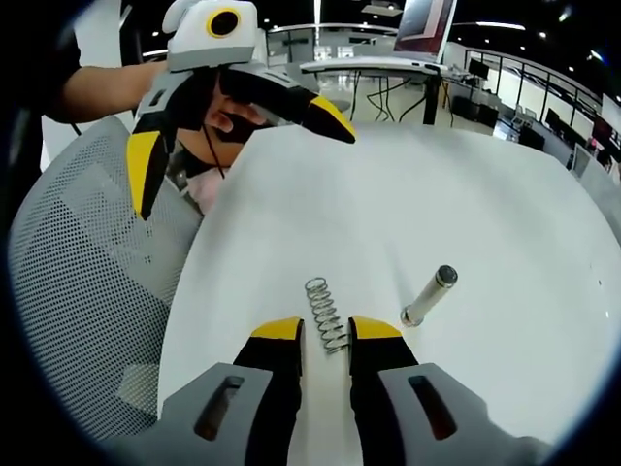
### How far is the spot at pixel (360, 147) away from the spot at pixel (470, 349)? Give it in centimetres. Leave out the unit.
30.3

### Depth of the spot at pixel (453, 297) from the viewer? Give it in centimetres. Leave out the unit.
12.8

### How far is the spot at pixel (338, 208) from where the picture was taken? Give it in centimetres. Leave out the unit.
20.5

